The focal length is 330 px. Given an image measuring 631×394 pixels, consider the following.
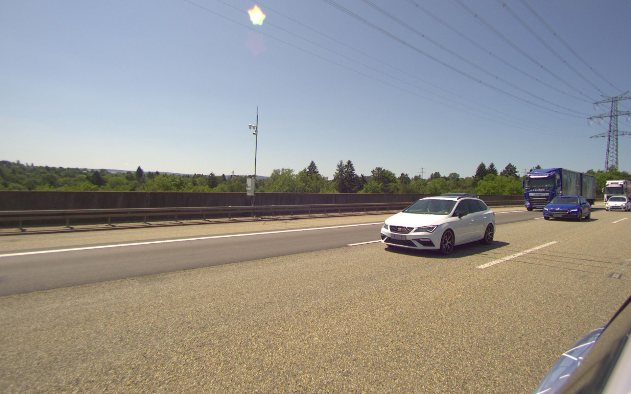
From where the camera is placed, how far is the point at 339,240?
10.2 m

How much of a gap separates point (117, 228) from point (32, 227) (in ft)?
9.17

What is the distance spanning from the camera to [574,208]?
18853 mm

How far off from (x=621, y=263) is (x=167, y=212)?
15000mm

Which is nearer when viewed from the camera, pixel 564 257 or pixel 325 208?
pixel 564 257

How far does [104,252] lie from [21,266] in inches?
65.1

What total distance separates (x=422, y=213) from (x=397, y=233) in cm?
98

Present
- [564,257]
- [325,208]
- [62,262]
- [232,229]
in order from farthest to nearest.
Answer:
[325,208] > [232,229] > [564,257] > [62,262]

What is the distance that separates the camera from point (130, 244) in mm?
9130

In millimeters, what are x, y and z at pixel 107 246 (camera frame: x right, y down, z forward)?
(-5735, 1440, 9164)

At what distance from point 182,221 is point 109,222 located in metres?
2.87

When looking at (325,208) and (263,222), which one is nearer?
(263,222)

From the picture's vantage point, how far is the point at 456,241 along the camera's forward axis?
27.3 feet

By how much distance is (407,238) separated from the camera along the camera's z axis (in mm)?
8078

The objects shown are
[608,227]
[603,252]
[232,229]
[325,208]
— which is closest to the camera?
[603,252]

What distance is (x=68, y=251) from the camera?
8.05 meters

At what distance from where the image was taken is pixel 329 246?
9.00 metres

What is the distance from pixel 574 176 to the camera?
32.5 meters

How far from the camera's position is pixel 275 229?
42.2ft

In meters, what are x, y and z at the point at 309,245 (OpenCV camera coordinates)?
(-0.05, 1.41, 9.17)

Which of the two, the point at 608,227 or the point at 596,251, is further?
the point at 608,227

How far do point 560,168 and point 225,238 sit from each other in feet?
107

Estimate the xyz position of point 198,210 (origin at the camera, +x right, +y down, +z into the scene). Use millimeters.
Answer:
(-5291, 786, 15314)
